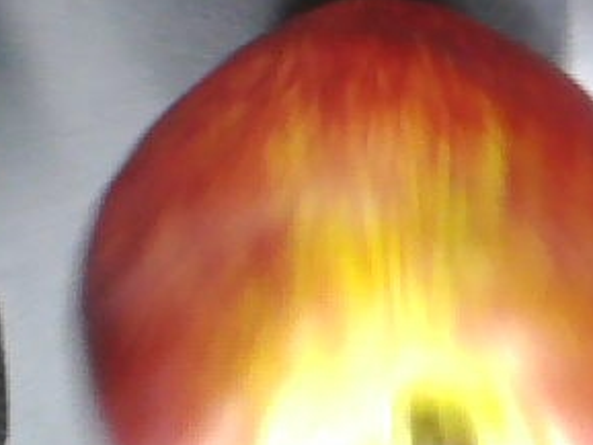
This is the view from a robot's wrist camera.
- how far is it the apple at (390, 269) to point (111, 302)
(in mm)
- 32 mm or so.
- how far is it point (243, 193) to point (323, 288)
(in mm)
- 13 mm or so.
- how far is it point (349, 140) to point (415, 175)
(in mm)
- 7 mm or so.
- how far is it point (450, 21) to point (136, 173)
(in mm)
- 39 mm or so.
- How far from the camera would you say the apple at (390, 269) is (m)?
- Depth: 0.096 m.
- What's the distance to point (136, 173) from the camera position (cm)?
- 11.6 cm from the camera.
